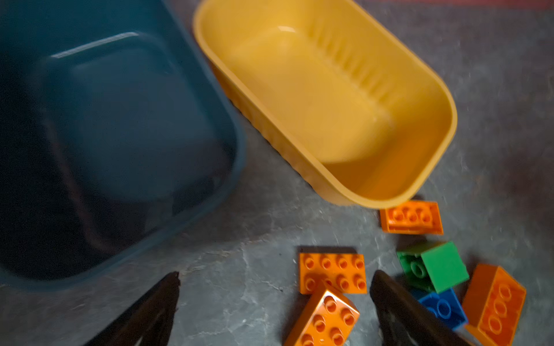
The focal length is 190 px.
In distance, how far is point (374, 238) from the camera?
0.208 metres

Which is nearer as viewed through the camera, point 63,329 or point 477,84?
point 63,329

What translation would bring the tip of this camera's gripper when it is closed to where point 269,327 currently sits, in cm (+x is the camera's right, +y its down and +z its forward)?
(-0.4, 7.8, 7.8)

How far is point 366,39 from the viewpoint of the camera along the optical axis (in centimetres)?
21.6

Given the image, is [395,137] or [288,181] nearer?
[288,181]

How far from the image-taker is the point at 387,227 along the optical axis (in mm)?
200

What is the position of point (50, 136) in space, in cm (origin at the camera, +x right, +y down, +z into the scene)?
(-21.2, -3.1, 18.4)

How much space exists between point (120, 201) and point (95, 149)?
0.057 metres

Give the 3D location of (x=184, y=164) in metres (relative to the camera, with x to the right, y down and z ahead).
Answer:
(-0.091, -0.007, 0.197)

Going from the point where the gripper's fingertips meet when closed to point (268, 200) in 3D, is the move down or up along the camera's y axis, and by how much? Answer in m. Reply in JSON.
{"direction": "up", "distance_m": 0.022}

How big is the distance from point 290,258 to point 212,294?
3.01 inches

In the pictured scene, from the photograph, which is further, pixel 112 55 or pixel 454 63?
pixel 454 63

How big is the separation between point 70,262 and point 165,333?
0.369ft

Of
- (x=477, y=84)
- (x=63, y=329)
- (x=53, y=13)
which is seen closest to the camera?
(x=63, y=329)

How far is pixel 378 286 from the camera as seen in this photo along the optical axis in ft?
0.288

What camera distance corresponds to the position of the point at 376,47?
0.702ft

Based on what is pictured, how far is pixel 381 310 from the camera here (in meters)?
0.086

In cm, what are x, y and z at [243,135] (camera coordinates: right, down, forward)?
(-2.4, -2.5, 14.6)

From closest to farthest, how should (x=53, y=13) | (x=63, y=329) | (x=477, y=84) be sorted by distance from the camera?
(x=63, y=329), (x=53, y=13), (x=477, y=84)

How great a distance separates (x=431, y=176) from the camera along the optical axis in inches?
9.42

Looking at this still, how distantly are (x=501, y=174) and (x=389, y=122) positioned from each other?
16.5cm

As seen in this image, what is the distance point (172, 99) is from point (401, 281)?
302mm

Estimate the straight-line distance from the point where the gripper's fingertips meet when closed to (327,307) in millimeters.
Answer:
91

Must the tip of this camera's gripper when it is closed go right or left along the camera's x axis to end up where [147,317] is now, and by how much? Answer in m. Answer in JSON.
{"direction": "left", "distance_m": 0.046}

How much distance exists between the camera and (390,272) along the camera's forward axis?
0.660 feet

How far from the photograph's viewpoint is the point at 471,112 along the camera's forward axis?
279 millimetres

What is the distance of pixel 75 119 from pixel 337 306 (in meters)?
0.294
